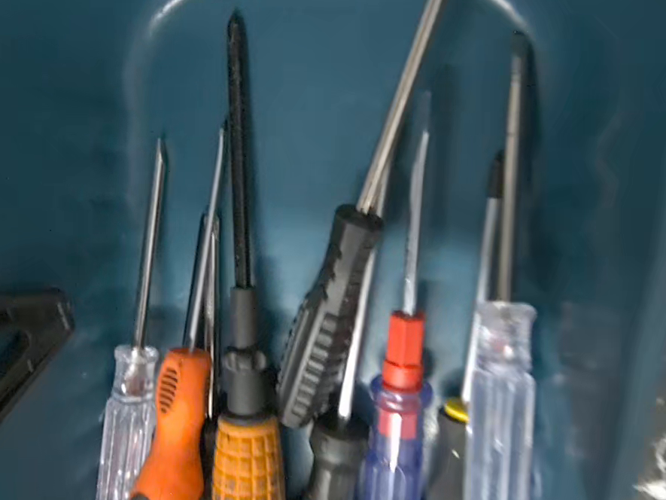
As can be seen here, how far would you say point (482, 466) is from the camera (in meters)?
0.140

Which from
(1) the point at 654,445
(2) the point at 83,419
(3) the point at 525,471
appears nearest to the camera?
(3) the point at 525,471

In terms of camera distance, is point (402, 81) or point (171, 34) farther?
point (171, 34)

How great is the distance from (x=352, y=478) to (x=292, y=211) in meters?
0.089

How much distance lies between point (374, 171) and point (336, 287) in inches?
1.39

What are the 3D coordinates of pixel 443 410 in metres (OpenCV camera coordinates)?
(0.035, 0.048, 0.160)

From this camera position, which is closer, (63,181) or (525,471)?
(525,471)

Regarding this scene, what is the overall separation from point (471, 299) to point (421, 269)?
0.018 m

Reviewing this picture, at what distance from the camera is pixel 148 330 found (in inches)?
7.90

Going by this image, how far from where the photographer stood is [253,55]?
0.182 meters

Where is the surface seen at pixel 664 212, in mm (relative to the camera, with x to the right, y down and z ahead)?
(59, -6, 93)

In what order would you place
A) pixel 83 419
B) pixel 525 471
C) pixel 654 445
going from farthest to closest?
pixel 83 419 → pixel 654 445 → pixel 525 471

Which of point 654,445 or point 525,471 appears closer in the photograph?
point 525,471

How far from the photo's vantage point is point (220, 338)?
0.637ft

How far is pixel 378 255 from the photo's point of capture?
17.4 cm

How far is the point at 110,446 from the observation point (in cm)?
18.8

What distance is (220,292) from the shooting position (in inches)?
7.66

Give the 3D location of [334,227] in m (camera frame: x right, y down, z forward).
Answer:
(0.000, -0.006, 0.159)

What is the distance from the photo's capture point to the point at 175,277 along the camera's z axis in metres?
0.201

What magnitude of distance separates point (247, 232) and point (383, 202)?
0.052 metres

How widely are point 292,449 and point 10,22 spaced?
15.8 cm

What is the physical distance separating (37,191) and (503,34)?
6.03 inches

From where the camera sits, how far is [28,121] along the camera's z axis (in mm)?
156
